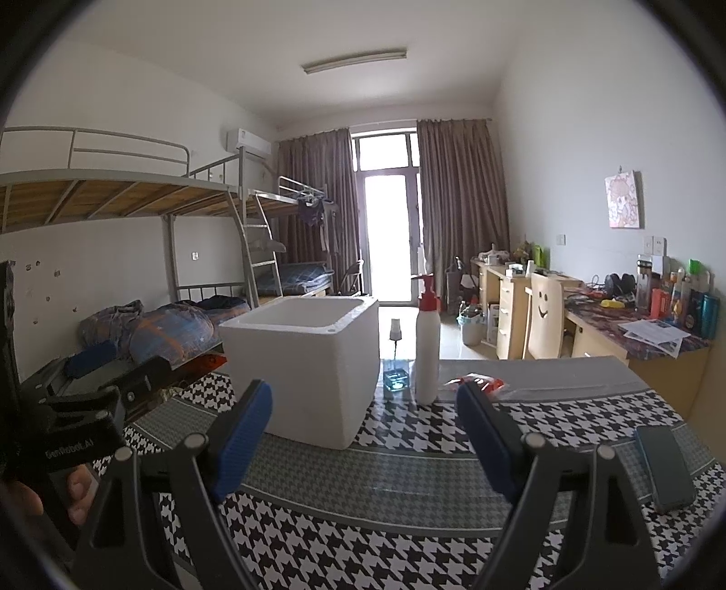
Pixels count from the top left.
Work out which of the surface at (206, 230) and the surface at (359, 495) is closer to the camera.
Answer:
the surface at (359, 495)
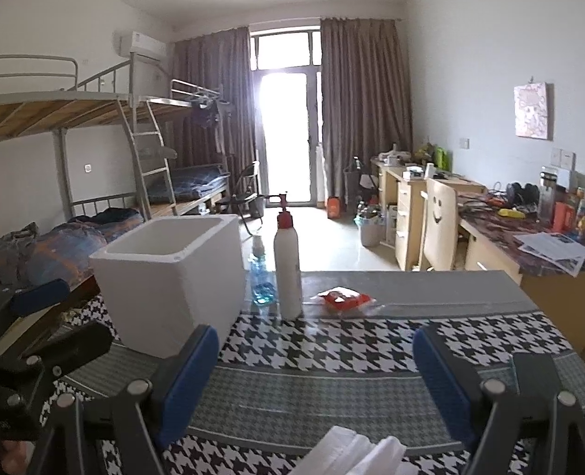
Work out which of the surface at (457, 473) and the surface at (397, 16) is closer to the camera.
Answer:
the surface at (457, 473)
